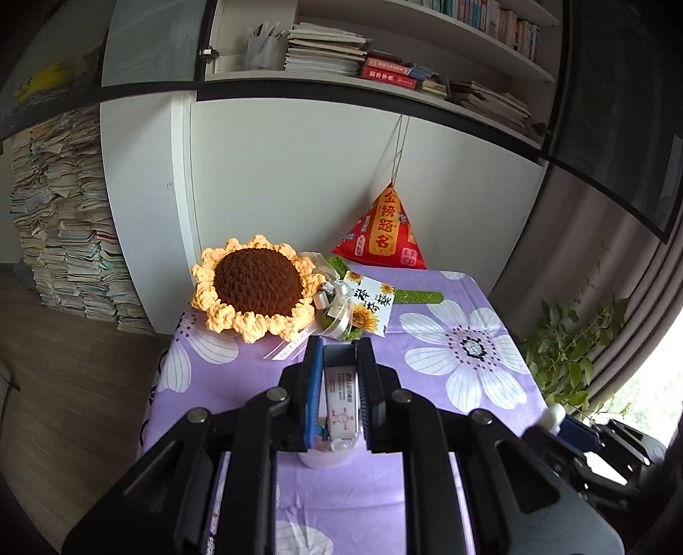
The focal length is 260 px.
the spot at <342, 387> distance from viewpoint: 13 centimeters
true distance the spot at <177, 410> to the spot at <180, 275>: 51 centimeters
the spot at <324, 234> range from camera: 71 centimeters
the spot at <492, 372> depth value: 36 centimeters
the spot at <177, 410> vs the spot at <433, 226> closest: the spot at <177, 410>
